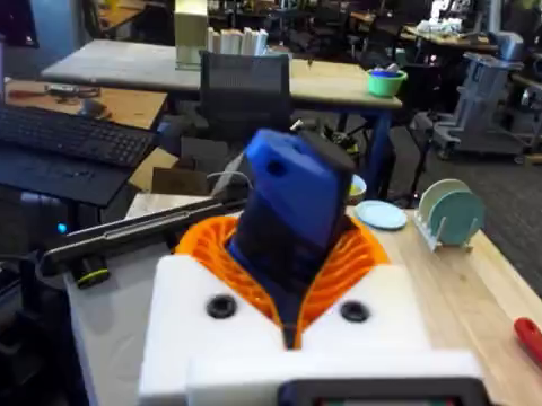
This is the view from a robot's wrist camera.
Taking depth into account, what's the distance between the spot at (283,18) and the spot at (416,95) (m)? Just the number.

1.46

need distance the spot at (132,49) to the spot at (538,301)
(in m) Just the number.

2.48

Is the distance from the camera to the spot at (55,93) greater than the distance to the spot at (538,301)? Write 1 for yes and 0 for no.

1

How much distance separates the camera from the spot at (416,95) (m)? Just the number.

3.48

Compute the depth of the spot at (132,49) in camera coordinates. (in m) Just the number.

2.51

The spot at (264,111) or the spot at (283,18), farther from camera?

spot at (283,18)

